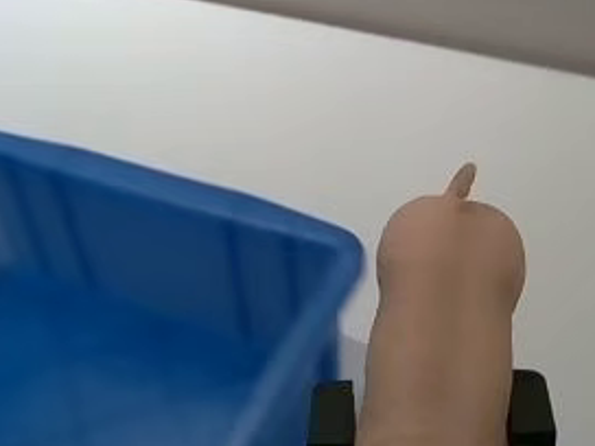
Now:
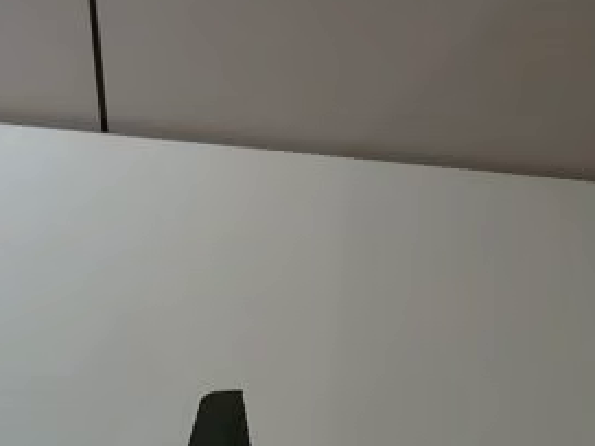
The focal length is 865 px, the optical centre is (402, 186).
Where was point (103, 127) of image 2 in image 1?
out of view
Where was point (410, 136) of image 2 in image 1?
out of view
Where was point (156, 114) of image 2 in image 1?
out of view
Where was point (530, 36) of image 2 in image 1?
out of view
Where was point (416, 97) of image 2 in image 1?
out of view
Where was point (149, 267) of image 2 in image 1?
out of view
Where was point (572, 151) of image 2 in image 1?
out of view
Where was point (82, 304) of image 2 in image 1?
out of view
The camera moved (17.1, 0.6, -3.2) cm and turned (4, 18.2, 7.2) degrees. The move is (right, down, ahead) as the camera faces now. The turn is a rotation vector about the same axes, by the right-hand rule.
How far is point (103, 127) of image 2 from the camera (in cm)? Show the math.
Match in image 1: out of view, so can't triangulate
Depth by eye ≈ 55.2 cm
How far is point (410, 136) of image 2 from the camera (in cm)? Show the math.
Match in image 1: out of view, so can't triangulate
Depth by eye ≈ 54.8 cm
